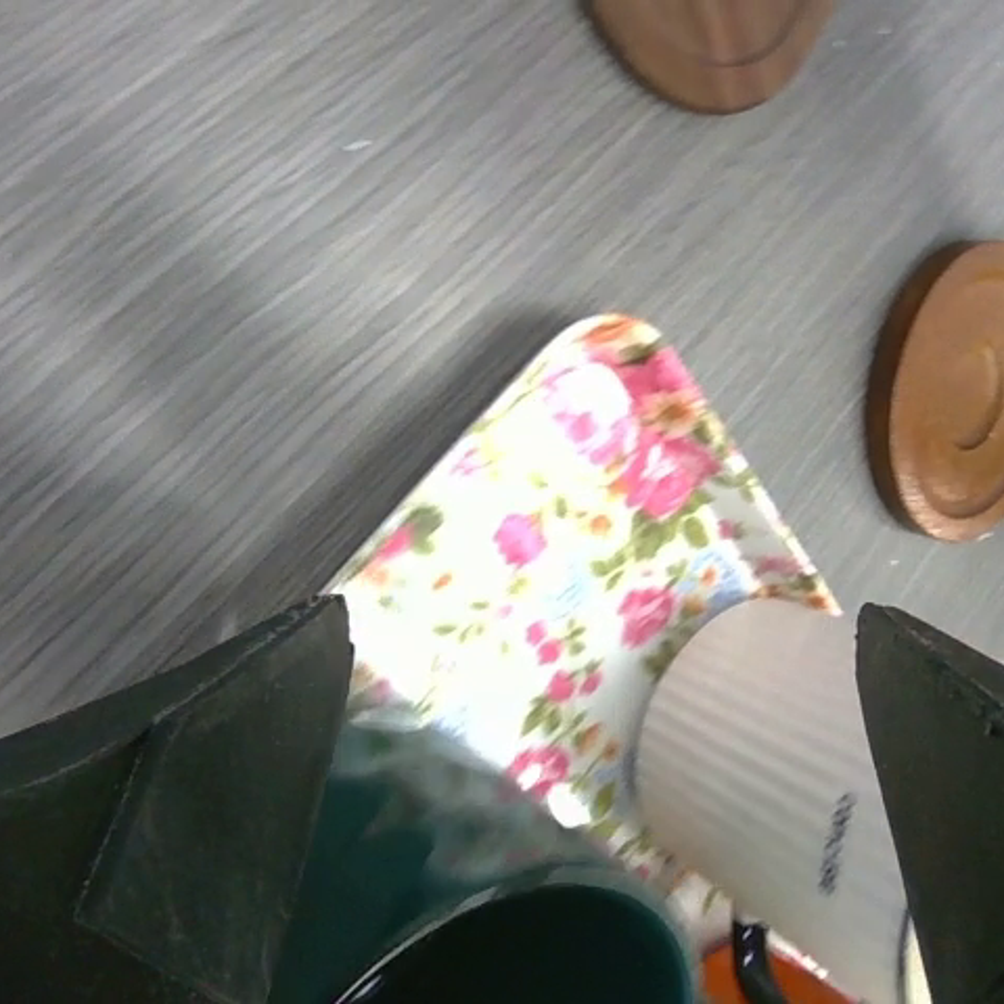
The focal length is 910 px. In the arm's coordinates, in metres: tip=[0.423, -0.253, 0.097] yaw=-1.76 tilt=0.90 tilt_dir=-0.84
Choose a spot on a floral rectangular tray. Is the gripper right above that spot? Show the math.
Floral rectangular tray: at (586, 532)
Where the gripper would land: (409, 534)
Gap right in the picture ≈ 0.050 m
Gap up in the picture ≈ -0.007 m
Picture right, in the arm's axes = (cos(yaw), sin(yaw)) = (cos(-1.76), sin(-1.76)) = (-0.188, -0.982)
Picture up, in the arm's axes = (-sin(yaw), cos(yaw)) = (0.982, -0.188)
Move = gap right × picture right + gap up × picture up = 0.050 × (-0.188, -0.982) + (-0.007) × (0.982, -0.188) = (-0.016, -0.048) m
New position = tip + move = (0.423, -0.253) + (-0.016, -0.048) = (0.407, -0.301) m
Length of the move = √((-0.016)² + (-0.048)²) = 0.051 m
Lined up (within 0.02 m)? 0.051 ≥ 0.02, so no
